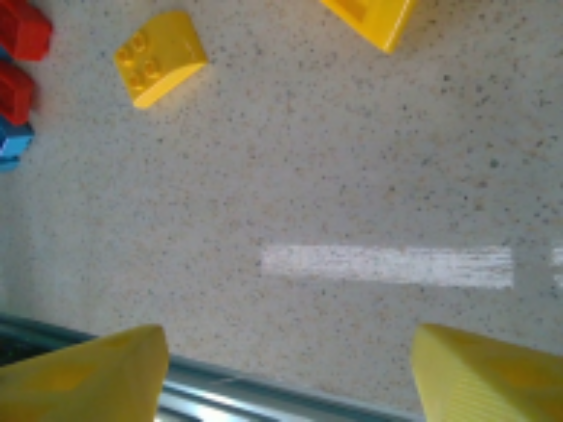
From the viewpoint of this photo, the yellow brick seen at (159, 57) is 7.8 in away.
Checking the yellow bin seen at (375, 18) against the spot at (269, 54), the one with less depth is the yellow bin seen at (375, 18).
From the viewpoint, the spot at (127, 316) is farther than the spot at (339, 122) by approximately 5.9 in.
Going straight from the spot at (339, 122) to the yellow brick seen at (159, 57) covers 4.4 in.
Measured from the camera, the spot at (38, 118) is 11.8 in away.
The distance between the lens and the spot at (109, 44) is 9.3 in.
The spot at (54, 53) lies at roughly 10.4 in from the camera.
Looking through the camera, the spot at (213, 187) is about 9.2 in away.
